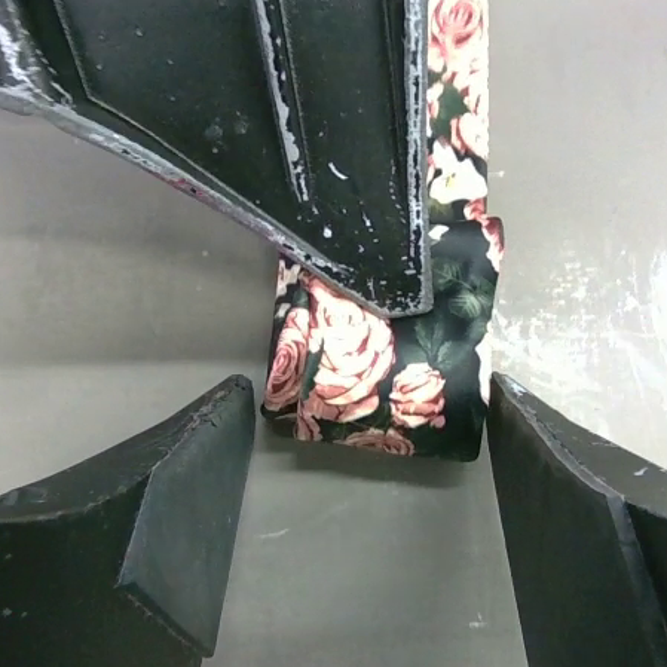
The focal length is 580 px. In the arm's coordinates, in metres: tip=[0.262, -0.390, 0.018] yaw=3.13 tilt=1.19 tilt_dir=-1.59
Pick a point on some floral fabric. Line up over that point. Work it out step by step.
Floral fabric: at (364, 381)
Where the gripper would land: (367, 390)
Gap right in the image ≈ 0.000 m
Gap up in the image ≈ -0.002 m
Image right, in the arm's axes = (cos(yaw), sin(yaw)) = (cos(3.13), sin(3.13)) = (-1.000, 0.012)
Image up, in the arm's axes = (-sin(yaw), cos(yaw)) = (-0.012, -1.000)
Move = gap right × image right + gap up × image up = 0.000 × (-1.000, 0.012) + (-0.002) × (-0.012, -1.000) = (0.000, 0.002) m
Goal = tip + move = (0.262, -0.390) + (0.000, 0.002) = (0.262, -0.388) m
Distance to move = √(0.000² + 0.002²) = 0.002 m
Lined up to begin with (within 0.02 m)? 0.002 < 0.02, so yes
